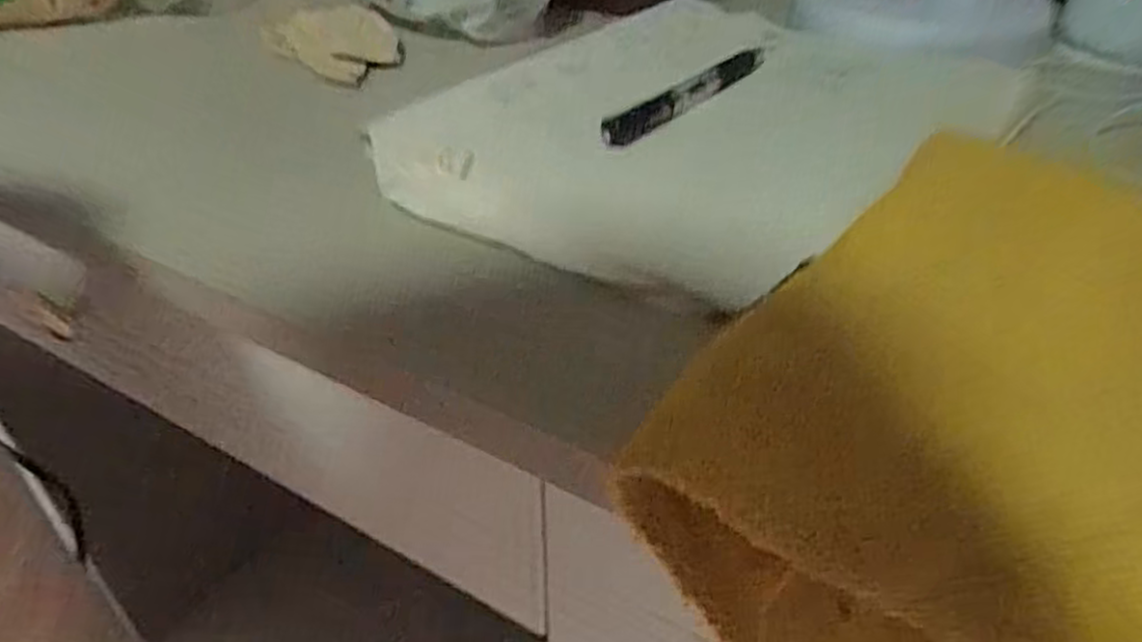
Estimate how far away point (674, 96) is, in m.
0.356
